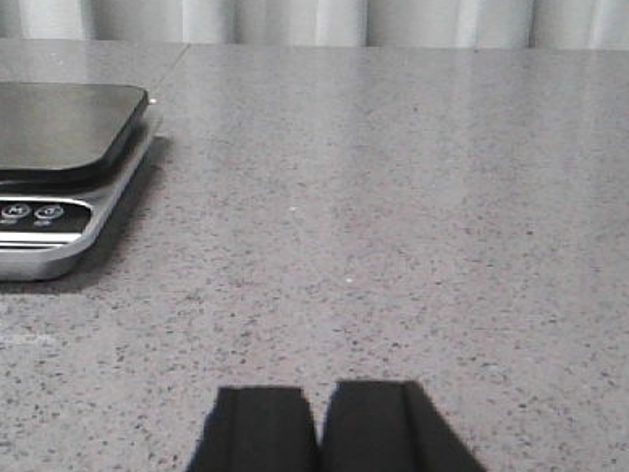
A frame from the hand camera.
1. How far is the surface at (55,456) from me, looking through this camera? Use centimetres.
24.3
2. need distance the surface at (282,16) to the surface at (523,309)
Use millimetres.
524
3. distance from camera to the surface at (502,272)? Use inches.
14.0
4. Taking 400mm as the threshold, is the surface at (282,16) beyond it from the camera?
yep
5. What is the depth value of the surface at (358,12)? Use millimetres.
762
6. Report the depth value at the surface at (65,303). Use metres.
0.323
